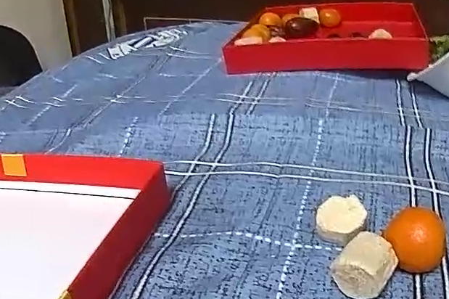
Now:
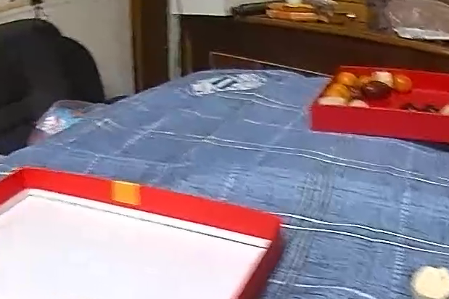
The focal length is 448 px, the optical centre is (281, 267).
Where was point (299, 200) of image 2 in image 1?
[200, 145]
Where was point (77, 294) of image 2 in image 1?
out of view
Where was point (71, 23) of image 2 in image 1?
[2, 11]
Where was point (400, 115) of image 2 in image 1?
[322, 45]
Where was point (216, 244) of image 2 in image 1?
[100, 204]
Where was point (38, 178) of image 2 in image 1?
out of view
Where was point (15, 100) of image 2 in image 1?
out of view
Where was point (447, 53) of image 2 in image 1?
out of view
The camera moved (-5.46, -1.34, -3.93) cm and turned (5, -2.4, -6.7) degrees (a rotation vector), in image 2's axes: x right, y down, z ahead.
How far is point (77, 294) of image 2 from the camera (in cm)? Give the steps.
In image 1: out of view, so can't triangulate
Depth by eye ≈ 26.5 cm
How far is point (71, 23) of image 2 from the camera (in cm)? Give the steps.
In image 1: (2, 11)
Lens distortion: too large to triangulate
Depth by eye ≈ 125.8 cm
